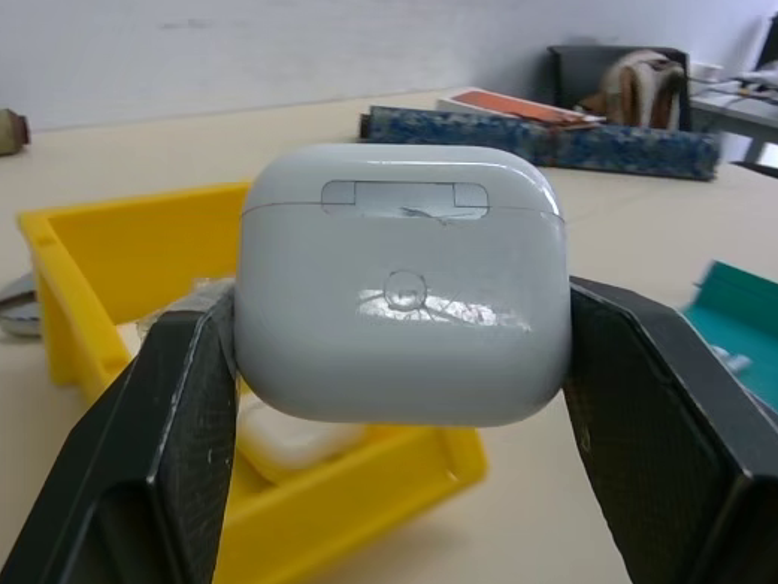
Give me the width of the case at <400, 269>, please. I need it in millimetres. 52 mm
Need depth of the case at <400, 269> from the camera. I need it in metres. 0.091 m
